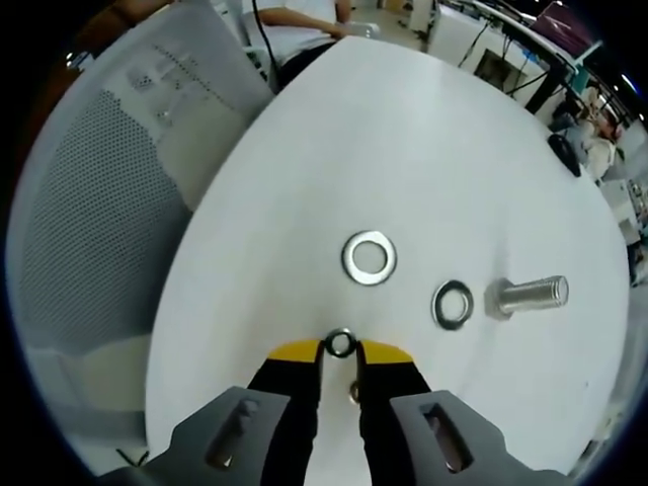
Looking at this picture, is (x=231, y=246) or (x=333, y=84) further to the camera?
(x=333, y=84)

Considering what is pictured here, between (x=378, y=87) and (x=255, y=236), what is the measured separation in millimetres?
206

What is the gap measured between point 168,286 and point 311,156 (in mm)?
151

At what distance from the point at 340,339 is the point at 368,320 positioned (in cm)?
2.0

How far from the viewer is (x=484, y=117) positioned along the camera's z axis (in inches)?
7.35

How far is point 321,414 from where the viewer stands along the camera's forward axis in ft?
0.35

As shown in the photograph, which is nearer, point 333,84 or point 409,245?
point 409,245

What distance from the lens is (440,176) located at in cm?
15.5

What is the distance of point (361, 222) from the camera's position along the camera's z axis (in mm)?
142

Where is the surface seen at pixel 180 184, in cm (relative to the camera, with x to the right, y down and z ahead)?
(-13.4, -5.6, 15.2)

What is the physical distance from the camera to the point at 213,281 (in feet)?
0.42

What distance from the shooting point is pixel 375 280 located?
131 mm

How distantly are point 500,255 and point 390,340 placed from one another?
0.382 feet

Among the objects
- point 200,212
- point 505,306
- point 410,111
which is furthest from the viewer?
point 410,111

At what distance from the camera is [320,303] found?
12.8 centimetres

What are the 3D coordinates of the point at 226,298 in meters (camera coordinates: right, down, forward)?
(-0.069, 0.033, 0.127)

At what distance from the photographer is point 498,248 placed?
5.46 inches
